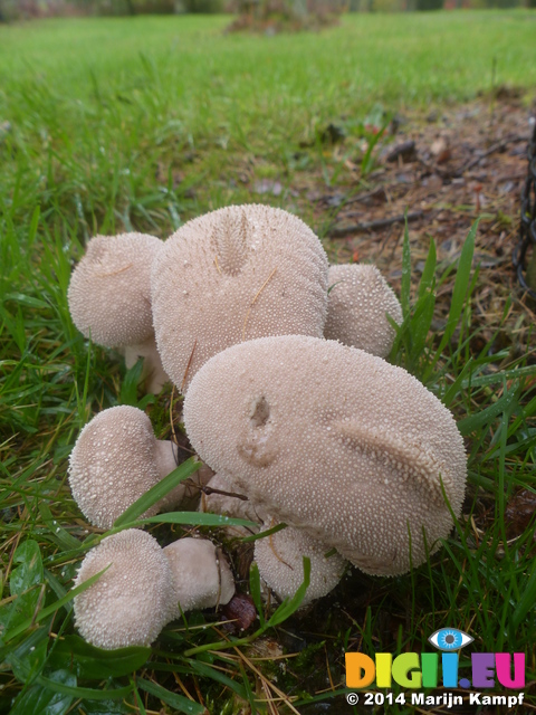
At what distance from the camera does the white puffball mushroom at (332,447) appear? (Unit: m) 0.14 metres
